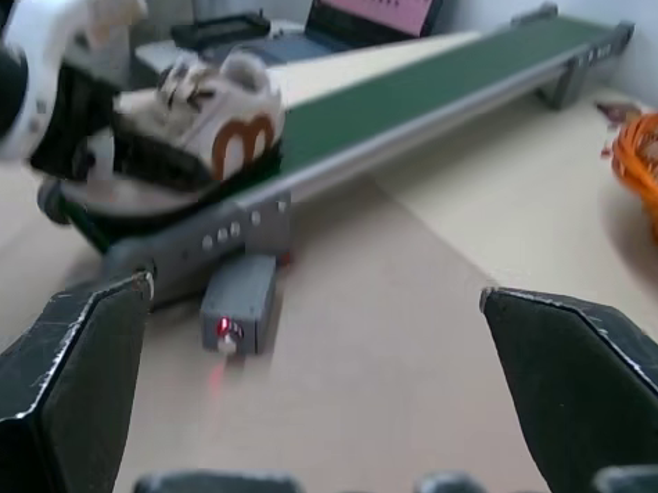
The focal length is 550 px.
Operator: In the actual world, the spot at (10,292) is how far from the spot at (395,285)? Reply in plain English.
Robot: 10 in or so.
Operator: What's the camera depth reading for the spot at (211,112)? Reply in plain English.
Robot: Approximately 13 in.
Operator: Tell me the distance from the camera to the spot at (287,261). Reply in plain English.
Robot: It's 15 in away.
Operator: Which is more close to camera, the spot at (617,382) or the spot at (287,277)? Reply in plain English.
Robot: The spot at (617,382) sits closer.
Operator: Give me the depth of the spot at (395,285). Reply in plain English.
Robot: That's 15 in.
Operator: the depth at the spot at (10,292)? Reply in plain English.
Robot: Around 14 in.
